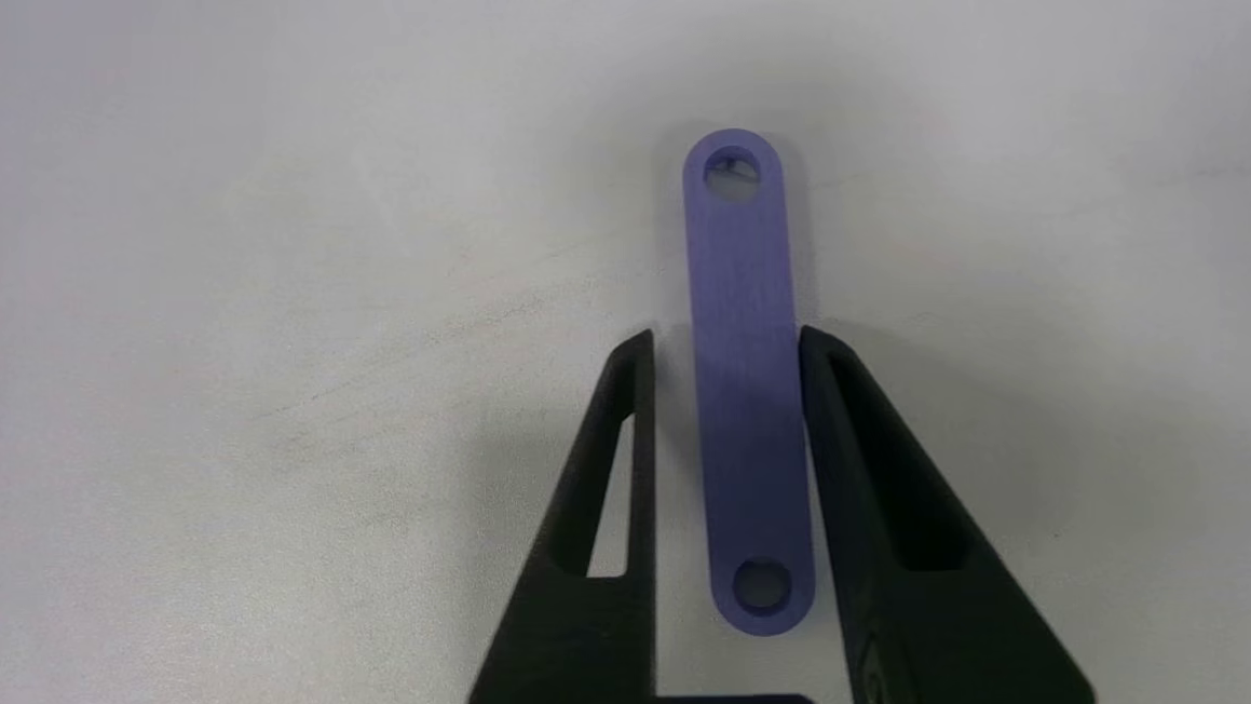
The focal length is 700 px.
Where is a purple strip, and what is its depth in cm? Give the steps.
Position in the image: (744, 378)
Opposite edges: (732, 128), (766, 636)
Size in pixels = sqrt((766 - 732)**2 + (636 - 128)**2) = 509 px
True size ~ 8.8 cm
Depth = focal length * true size / size in pixels = 700 * 8.8 / 509 = 12.1 cm
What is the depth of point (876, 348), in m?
0.126
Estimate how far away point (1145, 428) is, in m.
0.123
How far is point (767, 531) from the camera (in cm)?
11.4
